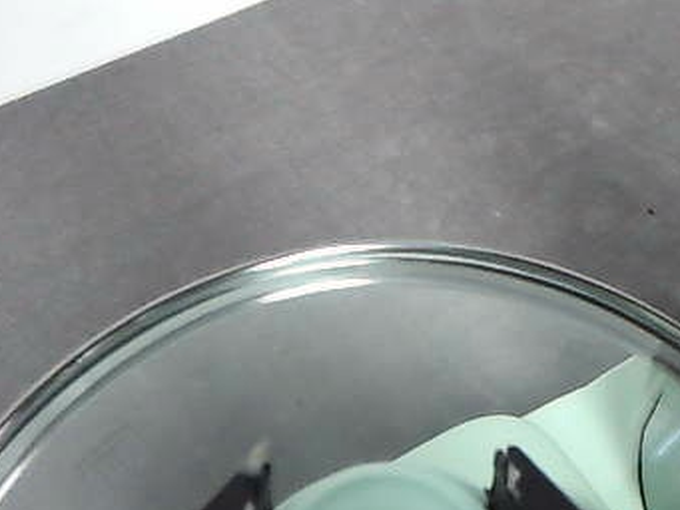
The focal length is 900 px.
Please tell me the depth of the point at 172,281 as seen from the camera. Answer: About 507 millimetres from the camera.
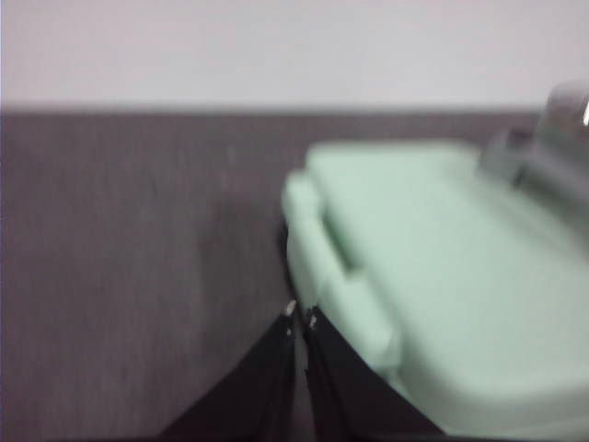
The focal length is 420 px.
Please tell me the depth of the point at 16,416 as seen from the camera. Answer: About 231 millimetres from the camera.
